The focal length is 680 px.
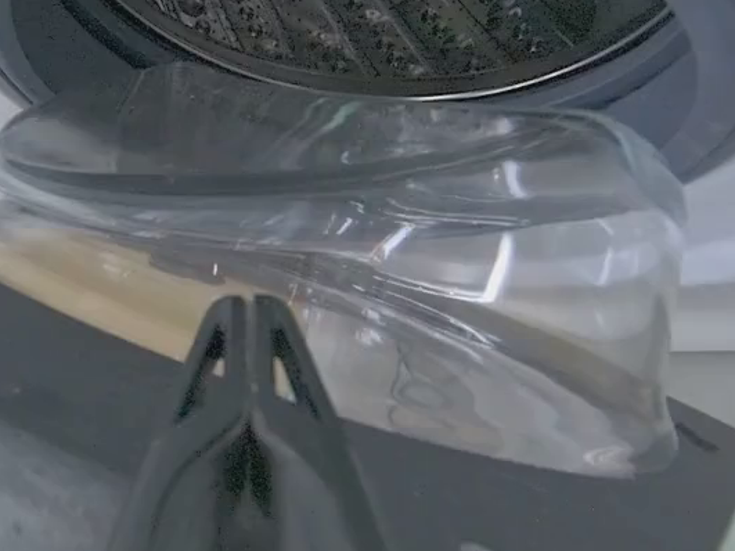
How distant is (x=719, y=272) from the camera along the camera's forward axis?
40.6cm

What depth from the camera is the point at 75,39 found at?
1.117 ft

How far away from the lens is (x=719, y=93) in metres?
0.256

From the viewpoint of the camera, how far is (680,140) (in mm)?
284
